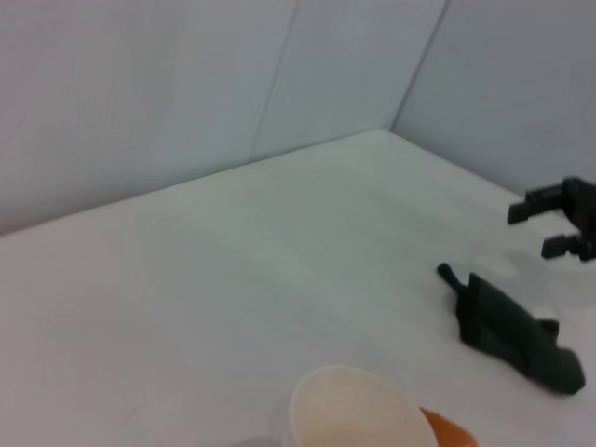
For the log: distance between point (512, 369) and the orange stain at (452, 431)? Use centimeters.
11.5 cm

Compute the norm of the vector from point (200, 139) to point (285, 182). Use centimeters.
12.0 cm

Which one is closer up, point (291, 43) or the orange stain at (452, 431)?
the orange stain at (452, 431)

How far is point (208, 19) away from point (291, 43)? Use centimeters.
13.6 cm

Work out whether point (200, 139) or point (208, 19) is the more distant one.
point (200, 139)

hey which is further back, point (486, 44) or point (285, 182)
point (486, 44)

